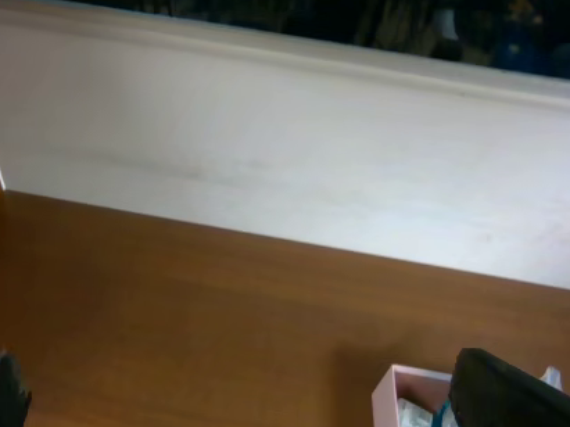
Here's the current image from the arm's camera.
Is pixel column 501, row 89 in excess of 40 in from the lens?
No.

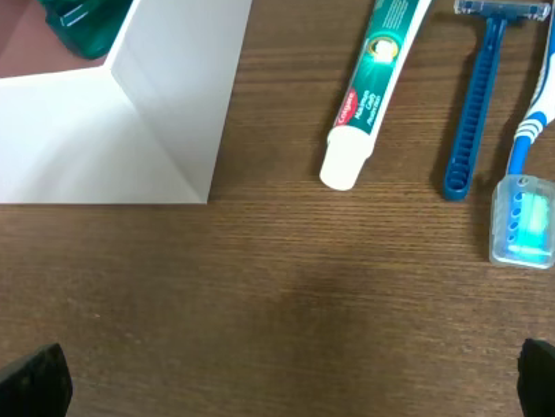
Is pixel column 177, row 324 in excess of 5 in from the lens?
Yes.

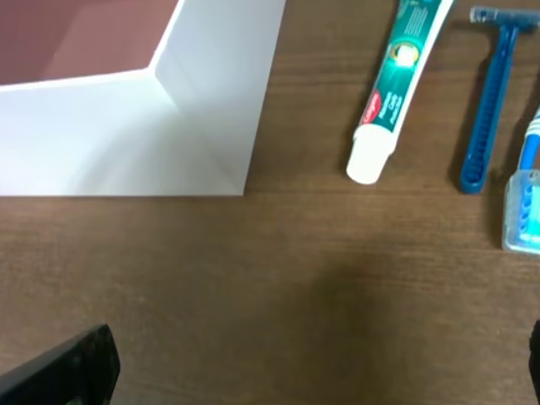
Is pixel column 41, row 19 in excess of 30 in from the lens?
No.

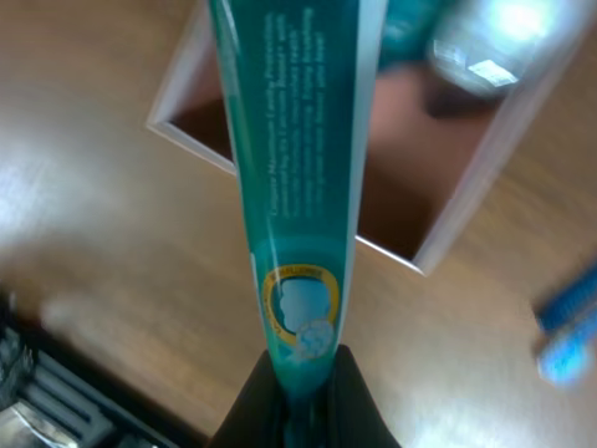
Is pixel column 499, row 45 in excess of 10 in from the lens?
No.

